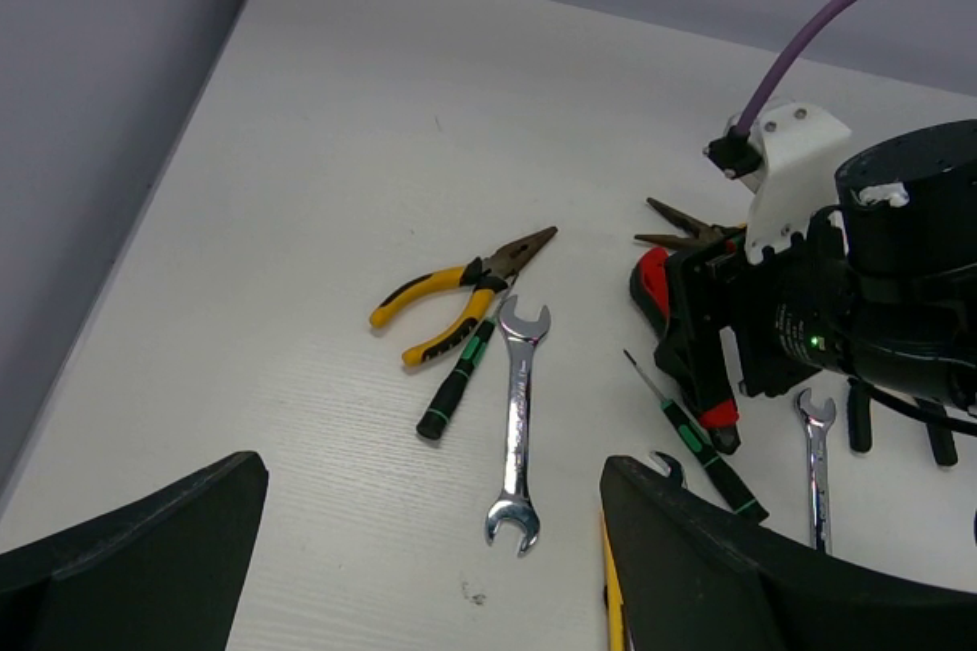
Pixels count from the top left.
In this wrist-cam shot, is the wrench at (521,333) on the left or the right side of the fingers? Should be right.
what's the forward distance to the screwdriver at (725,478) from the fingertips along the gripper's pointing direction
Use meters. Roughly 0.136m.
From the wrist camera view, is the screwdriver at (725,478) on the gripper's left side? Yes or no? no
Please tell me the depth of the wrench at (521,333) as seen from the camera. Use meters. It's 0.444m away.
